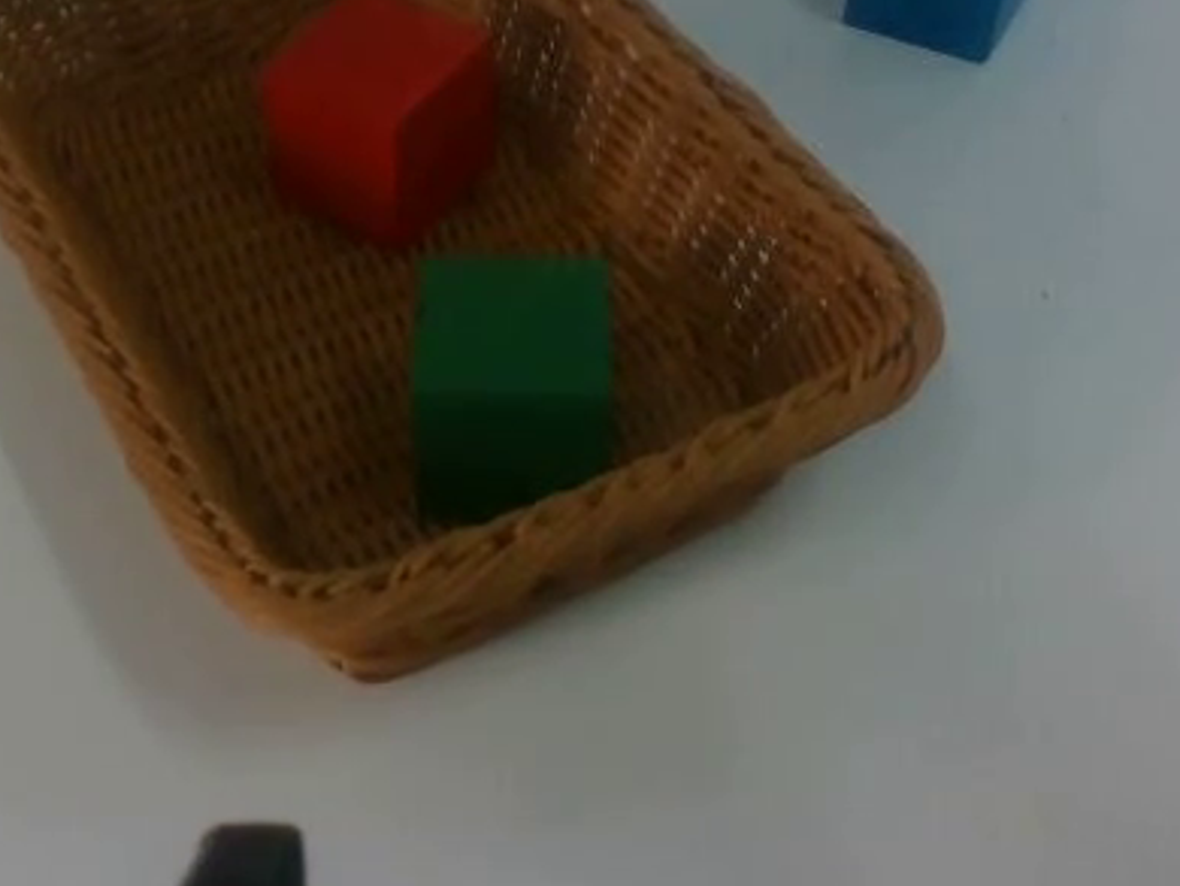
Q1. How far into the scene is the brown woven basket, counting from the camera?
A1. approximately 442 mm

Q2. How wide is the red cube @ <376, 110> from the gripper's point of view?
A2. approximately 74 mm

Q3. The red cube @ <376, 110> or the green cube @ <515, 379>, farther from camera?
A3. the red cube

